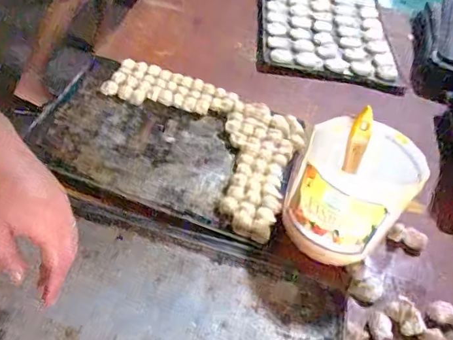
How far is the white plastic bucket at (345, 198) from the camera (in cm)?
68.9
